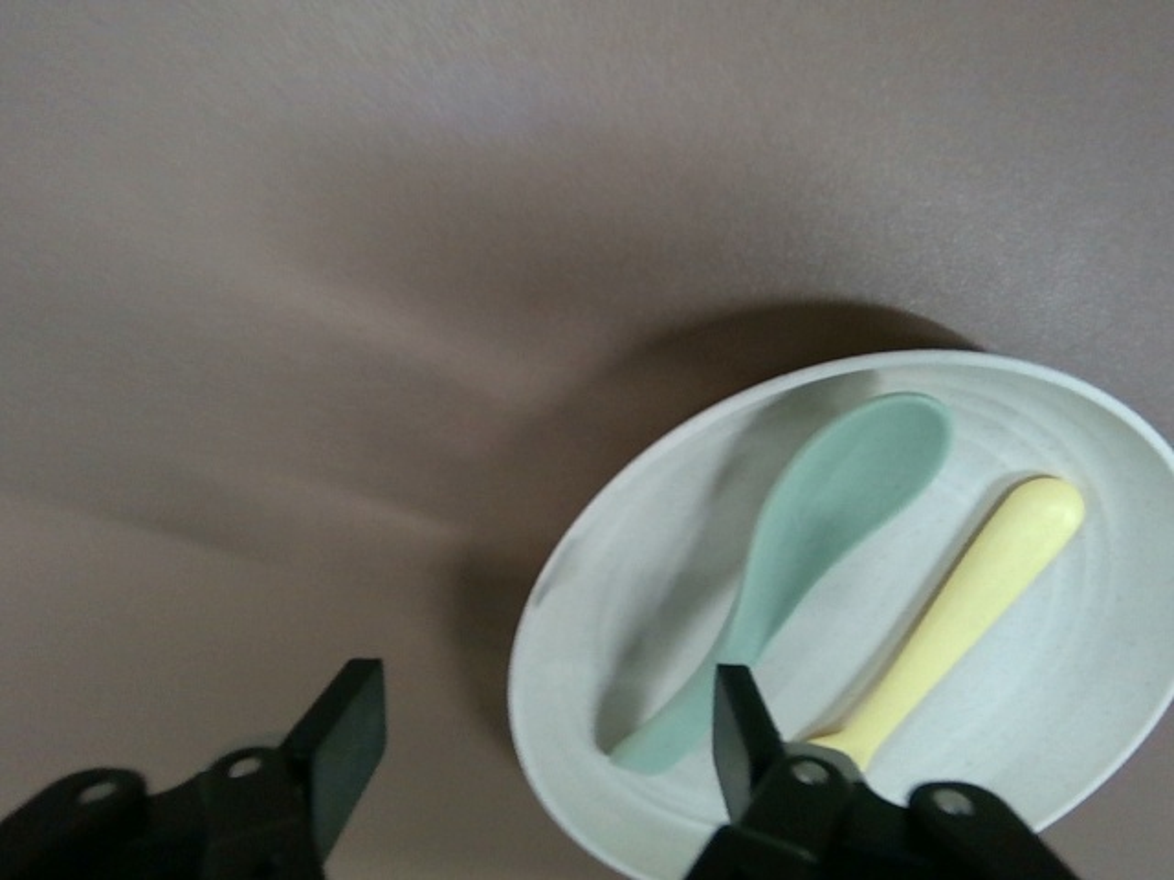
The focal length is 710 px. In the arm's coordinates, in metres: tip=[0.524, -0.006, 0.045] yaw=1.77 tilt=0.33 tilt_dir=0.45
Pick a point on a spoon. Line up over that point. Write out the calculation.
Spoon: pixel (866, 466)
Where the gripper would land: (543, 619)
Gap right in the picture: about 0.086 m
Gap up in the picture: about 0.043 m
Picture right, in the arm's axes = (cos(yaw), sin(yaw)) = (cos(1.77), sin(1.77)) = (-0.198, 0.980)
Picture up, in the arm's axes = (-sin(yaw), cos(yaw)) = (-0.980, -0.198)
Move = gap right * picture right + gap up * picture up = 0.086 * (-0.198, 0.980) + 0.043 * (-0.980, -0.198) = (-0.059, 0.076) m
Target = tip + move = (0.524, -0.006) + (-0.059, 0.076) = (0.465, 0.070) m
Distance to move = sqrt((-0.059)^2 + 0.076^2) = 0.096 m
Lined up already (within 0.02 m)? 0.096 >= 0.02, so no
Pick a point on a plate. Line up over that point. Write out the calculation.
Plate: pixel (1066, 682)
Where the gripper would land: (543, 619)
Gap right in the picture: about 0.174 m
Gap up in the picture: about -0.047 m
Picture right, in the arm's axes = (cos(yaw), sin(yaw)) = (cos(1.77), sin(1.77)) = (-0.198, 0.980)
Picture up, in the arm's axes = (-sin(yaw), cos(yaw)) = (-0.980, -0.198)
Move = gap right * picture right + gap up * picture up = 0.174 * (-0.198, 0.980) + (-0.047) * (-0.980, -0.198) = (0.012, 0.180) m
Target = tip + move = (0.524, -0.006) + (0.012, 0.180) = (0.536, 0.174) m
Distance to move = sqrt(0.012^2 + 0.180^2) = 0.180 m
Lined up already (within 0.02 m)? 0.180 >= 0.02, so no
